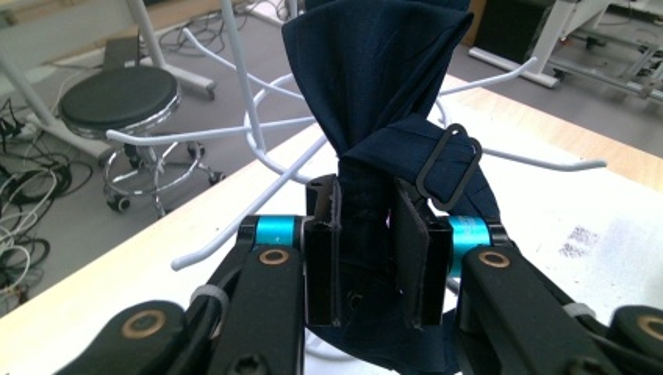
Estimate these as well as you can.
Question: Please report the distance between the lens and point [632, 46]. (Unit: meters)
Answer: 1.930 meters

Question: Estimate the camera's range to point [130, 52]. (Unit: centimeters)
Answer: 187.7 centimeters

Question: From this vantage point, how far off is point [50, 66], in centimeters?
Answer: 191.6 centimeters

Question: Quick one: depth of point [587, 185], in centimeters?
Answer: 41.6 centimeters

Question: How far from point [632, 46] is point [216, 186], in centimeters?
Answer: 252.3 centimeters

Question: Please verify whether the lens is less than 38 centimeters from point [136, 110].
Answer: no

